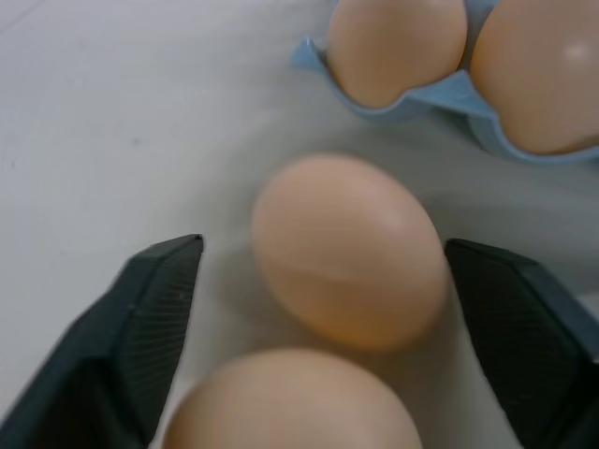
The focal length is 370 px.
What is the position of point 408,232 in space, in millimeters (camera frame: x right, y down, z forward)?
(24, 1, 82)

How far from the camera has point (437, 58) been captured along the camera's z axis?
3.81 inches

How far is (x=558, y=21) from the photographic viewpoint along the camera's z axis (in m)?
0.084

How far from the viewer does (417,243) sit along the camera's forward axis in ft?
0.267

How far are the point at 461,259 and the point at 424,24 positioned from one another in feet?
0.201

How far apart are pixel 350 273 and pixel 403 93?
5.5cm

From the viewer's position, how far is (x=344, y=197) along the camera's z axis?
85 millimetres

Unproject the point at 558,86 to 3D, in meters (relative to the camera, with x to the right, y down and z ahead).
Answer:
(0.059, -0.032, 0.084)

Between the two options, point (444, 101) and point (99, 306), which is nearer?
point (99, 306)

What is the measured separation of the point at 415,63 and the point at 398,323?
0.068 m

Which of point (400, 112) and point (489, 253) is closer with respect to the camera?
point (489, 253)

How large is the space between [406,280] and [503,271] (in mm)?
19

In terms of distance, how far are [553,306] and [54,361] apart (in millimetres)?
83

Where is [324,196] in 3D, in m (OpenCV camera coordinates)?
(0.006, -0.007, 0.085)

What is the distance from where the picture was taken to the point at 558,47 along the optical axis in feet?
0.273

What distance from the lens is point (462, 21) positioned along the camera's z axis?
0.321ft

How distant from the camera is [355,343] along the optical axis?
84 millimetres

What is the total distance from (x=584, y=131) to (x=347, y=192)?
0.189 feet

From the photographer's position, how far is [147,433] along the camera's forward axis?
0.066 metres

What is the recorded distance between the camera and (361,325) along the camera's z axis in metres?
0.081

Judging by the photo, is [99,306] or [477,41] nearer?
[99,306]
